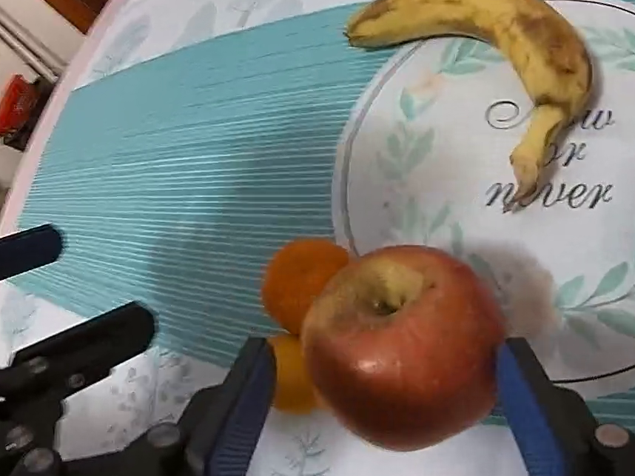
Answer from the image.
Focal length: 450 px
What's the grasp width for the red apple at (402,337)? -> 5.8 cm.
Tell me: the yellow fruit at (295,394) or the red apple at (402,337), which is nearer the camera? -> The red apple.
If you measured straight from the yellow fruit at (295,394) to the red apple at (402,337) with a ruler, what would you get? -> 6.5 cm.
